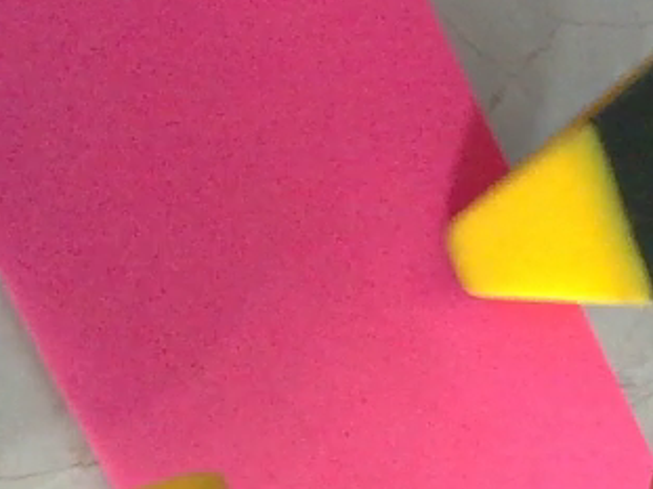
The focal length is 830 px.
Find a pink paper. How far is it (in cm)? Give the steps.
Position in the image: (179, 76)
Edge pixels: (61, 388), (499, 175)
Size in the image = √((499 - 61)² + (388 - 175)²) = 487 px
Physical size ≈ 10.2 cm
Depth = focal length × physical size / size in the image = 830 × 10.2 / 487 = 17.4 cm
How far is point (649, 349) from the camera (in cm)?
25.4
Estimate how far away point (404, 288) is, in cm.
17.9
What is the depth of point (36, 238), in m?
0.142
